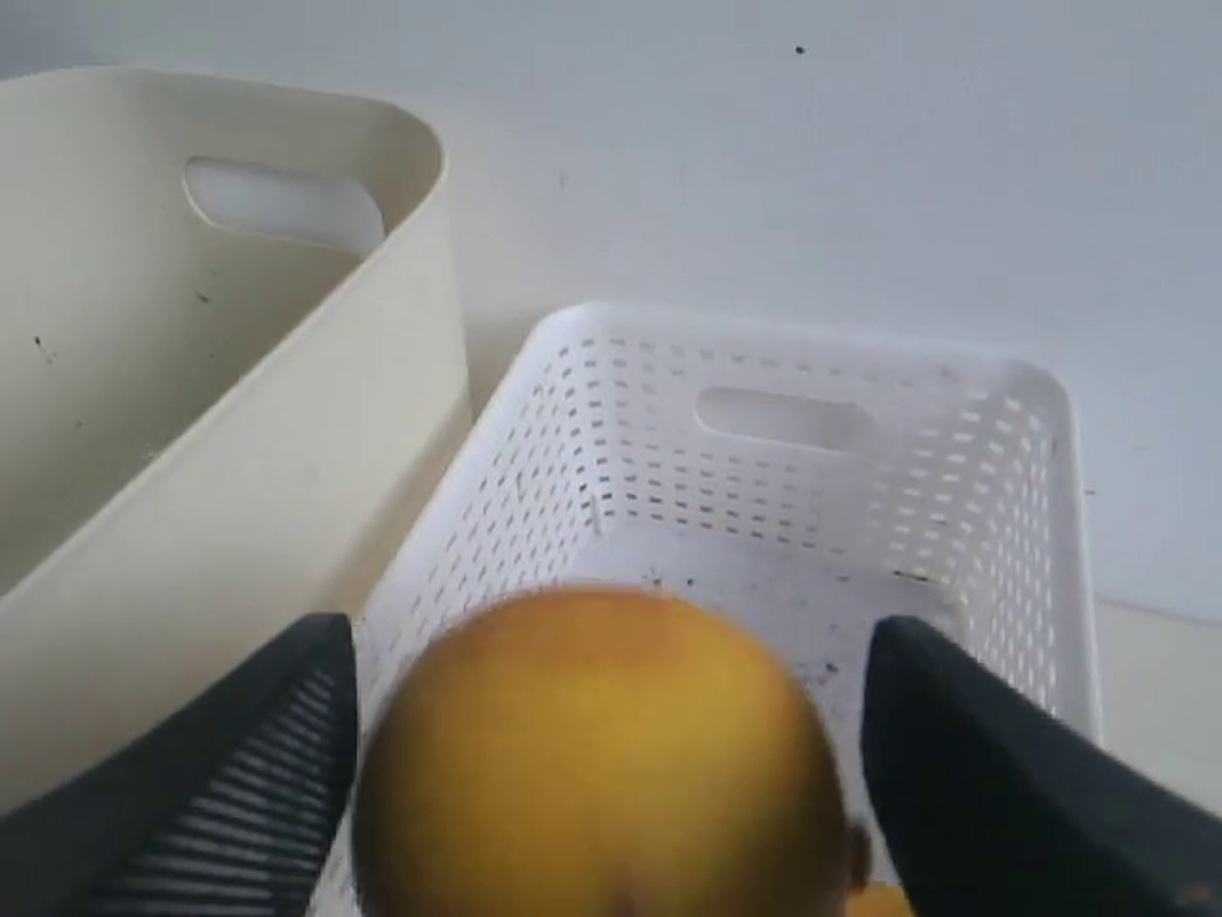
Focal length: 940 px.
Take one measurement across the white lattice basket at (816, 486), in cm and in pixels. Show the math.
Actual size ≈ 14.3 cm
Edges: (429, 508), (1090, 608)
Apparent size = sqrt((1090 - 429)^2 + (608 - 508)^2) = 669 px
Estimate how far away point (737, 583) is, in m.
0.305
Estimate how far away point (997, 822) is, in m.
0.085
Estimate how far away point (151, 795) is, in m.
0.076
